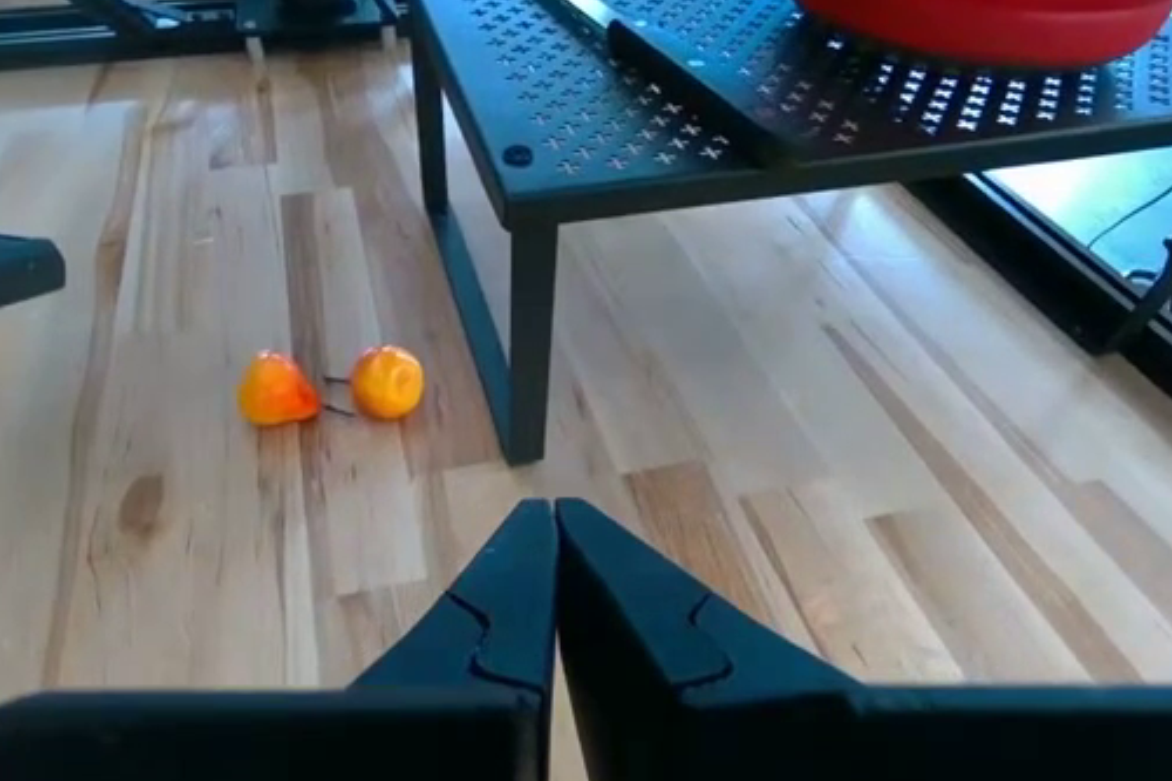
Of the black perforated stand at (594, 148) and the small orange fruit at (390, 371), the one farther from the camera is the small orange fruit.
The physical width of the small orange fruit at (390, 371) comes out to 3 cm.
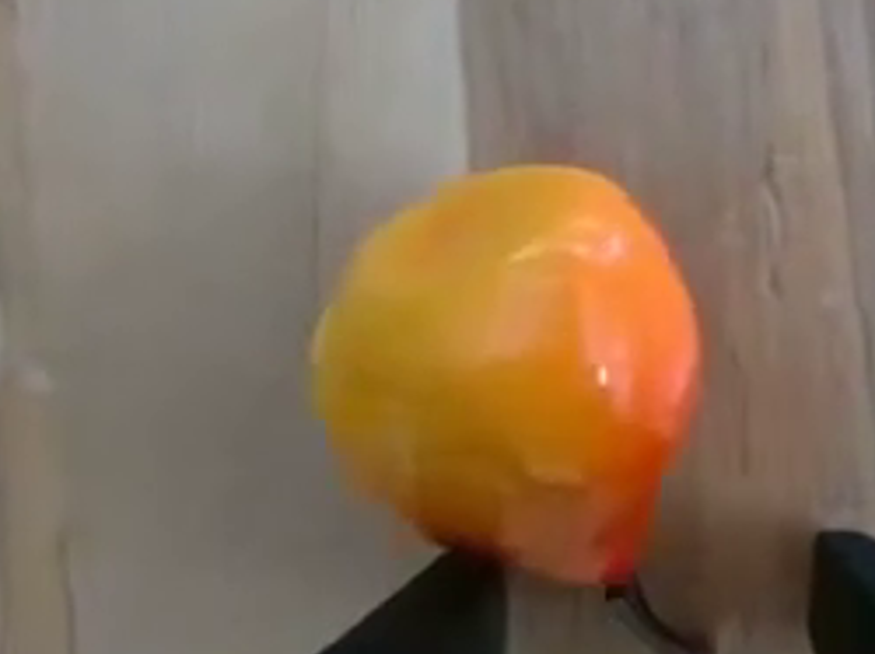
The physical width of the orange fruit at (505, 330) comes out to 3 cm.
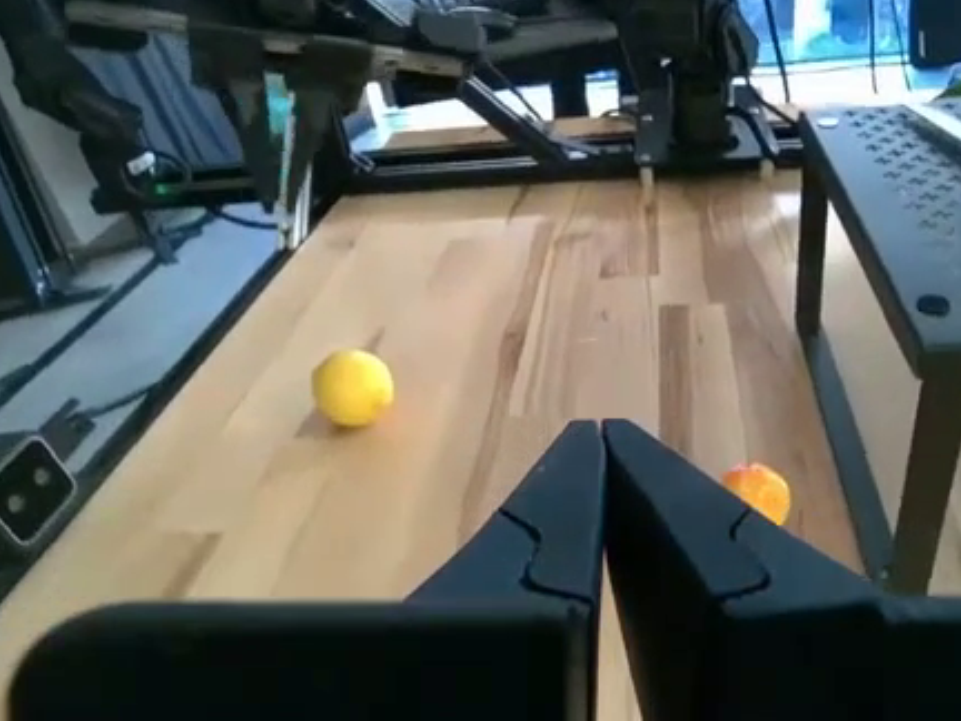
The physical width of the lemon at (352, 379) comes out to 5 cm.
